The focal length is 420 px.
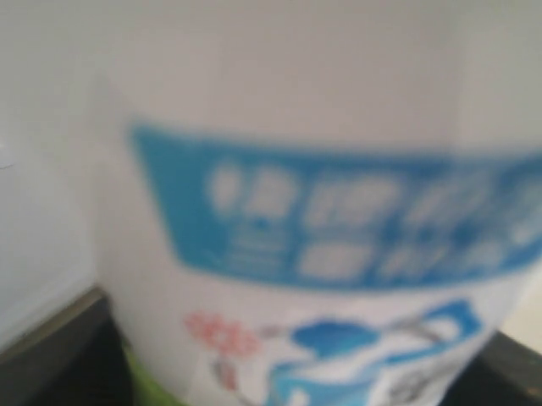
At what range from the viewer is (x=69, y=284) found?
17.2 centimetres

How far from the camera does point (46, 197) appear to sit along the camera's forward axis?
0.684 ft

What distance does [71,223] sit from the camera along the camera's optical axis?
0.647 ft

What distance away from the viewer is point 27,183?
0.700ft

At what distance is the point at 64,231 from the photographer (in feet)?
0.635

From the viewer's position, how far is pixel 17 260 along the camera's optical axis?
0.179 m

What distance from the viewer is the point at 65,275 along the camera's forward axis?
17.5 centimetres

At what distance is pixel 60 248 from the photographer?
0.609 ft

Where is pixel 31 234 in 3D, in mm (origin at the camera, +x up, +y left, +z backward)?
(-21, 107, -190)

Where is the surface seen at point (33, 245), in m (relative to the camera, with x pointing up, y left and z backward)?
(-0.026, 0.104, -0.185)

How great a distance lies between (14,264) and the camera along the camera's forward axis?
0.177 m
